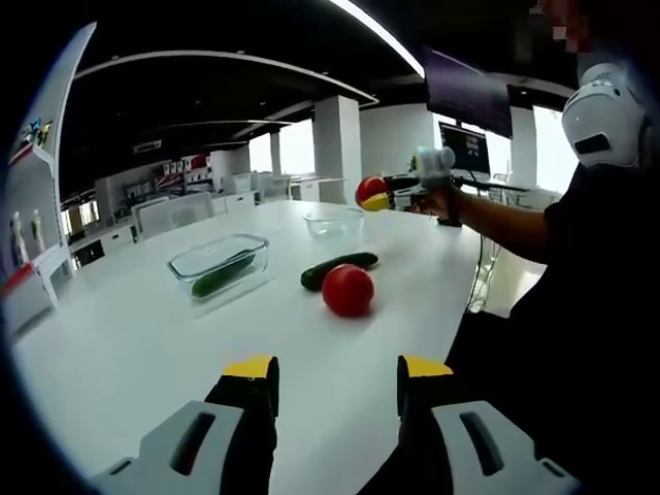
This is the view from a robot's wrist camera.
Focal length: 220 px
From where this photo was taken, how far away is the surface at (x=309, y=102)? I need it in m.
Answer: 3.95
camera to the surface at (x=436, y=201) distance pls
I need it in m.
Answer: 0.39
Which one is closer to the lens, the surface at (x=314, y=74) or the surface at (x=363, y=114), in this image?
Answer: surface at (x=314, y=74)
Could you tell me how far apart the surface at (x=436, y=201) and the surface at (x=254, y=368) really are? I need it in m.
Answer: 0.42
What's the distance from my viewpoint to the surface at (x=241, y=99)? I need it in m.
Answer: 3.37
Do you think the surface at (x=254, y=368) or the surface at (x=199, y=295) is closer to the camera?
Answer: surface at (x=254, y=368)
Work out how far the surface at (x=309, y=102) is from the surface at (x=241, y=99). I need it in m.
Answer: 1.49
